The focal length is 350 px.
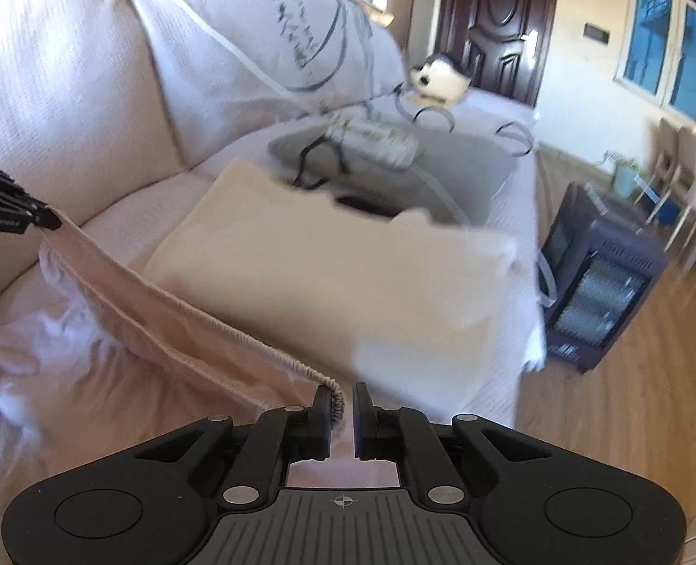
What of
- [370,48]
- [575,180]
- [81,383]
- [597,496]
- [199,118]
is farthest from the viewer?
[575,180]

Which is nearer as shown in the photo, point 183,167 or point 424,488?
point 424,488

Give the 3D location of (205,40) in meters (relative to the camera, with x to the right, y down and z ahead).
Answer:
(-0.289, -0.505, 0.551)

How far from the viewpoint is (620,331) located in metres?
0.676

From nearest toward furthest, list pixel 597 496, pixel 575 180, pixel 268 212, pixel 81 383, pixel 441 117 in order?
pixel 597 496 → pixel 81 383 → pixel 268 212 → pixel 441 117 → pixel 575 180

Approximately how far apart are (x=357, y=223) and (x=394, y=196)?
160 millimetres

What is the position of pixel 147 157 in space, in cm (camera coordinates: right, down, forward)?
(-34.3, -22.4, 50.8)

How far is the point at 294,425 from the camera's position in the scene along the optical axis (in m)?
0.090

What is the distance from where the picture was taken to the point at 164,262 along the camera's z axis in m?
0.315

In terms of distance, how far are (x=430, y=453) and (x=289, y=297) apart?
0.201 meters

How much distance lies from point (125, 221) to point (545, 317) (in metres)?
0.876

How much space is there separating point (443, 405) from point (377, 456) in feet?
0.502

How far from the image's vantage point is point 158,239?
41.4 cm

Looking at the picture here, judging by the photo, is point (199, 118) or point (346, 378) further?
point (199, 118)

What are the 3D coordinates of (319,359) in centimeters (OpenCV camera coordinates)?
(-2.0, 5.4, 24.4)

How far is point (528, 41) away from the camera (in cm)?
220.9

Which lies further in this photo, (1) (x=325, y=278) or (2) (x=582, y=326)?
(2) (x=582, y=326)

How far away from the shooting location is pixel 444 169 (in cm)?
49.1

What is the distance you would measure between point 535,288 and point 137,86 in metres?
0.708

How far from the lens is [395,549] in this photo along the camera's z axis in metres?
0.041

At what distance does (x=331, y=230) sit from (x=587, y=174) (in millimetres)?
3027

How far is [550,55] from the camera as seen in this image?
2.123 meters

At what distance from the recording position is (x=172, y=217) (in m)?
0.453
